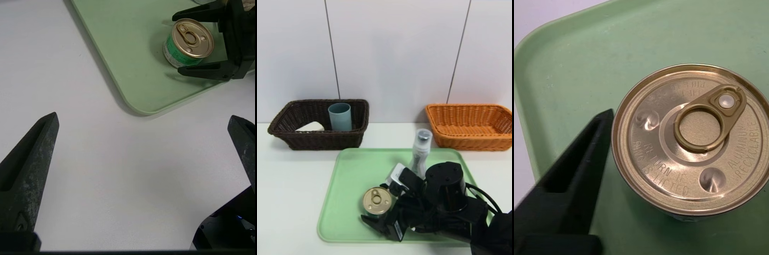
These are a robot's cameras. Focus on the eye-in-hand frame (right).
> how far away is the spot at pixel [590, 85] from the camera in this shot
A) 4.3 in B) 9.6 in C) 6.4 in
C)
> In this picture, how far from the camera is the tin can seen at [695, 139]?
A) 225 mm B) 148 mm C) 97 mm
C)
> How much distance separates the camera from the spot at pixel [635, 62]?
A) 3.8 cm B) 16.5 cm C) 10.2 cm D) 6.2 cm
B)
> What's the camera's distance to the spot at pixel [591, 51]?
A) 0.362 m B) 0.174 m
B)
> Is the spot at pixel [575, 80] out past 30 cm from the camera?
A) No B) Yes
A)
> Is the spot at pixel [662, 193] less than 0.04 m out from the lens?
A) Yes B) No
B)
